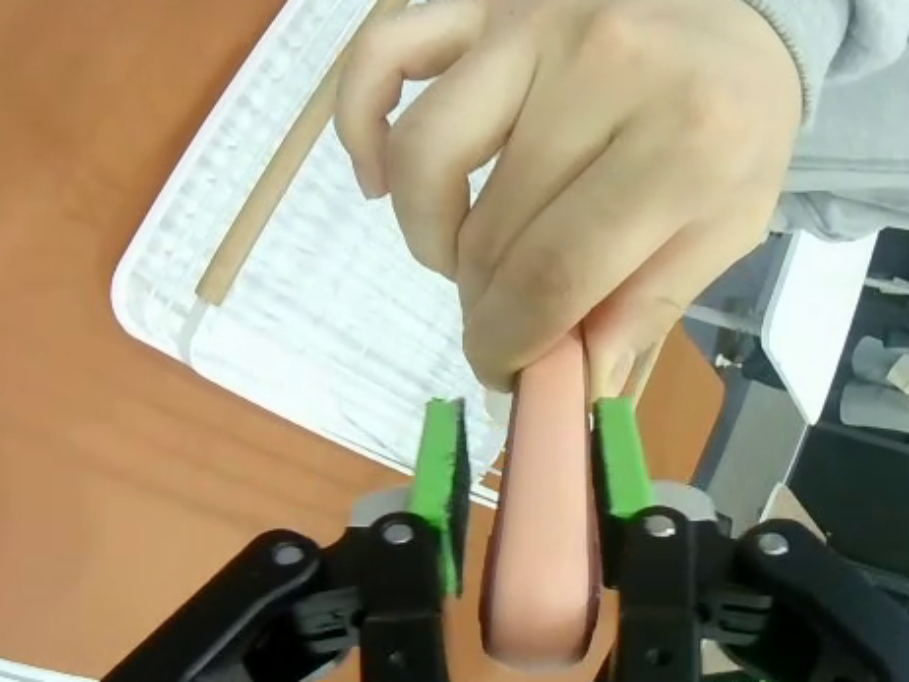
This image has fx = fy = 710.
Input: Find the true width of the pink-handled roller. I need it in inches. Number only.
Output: 0.7
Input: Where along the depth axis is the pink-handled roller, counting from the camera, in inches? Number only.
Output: 4.2
